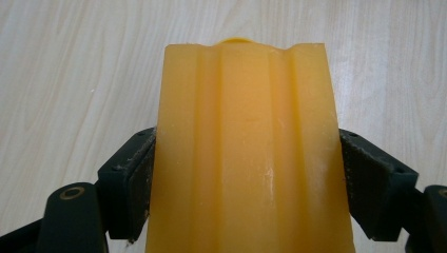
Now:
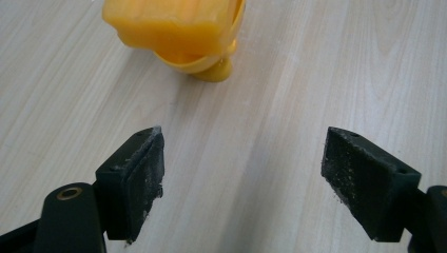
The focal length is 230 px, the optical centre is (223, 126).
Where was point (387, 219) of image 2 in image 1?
on the gripper
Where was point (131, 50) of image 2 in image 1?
hidden
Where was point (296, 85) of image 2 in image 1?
hidden
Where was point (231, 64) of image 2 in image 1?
hidden
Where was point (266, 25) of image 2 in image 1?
hidden
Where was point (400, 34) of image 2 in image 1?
[440, 117]
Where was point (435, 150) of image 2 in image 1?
out of view
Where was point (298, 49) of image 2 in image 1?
hidden
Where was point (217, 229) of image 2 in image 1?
out of view
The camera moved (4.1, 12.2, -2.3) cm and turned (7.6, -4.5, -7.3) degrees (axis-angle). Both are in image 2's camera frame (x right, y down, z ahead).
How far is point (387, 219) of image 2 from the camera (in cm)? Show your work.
Match in image 1: it moves with the camera, so can't triangulate
Estimated depth: about 6.7 cm
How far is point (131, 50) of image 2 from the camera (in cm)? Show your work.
Match in image 1: hidden, so can't triangulate
Estimated depth: about 22.3 cm
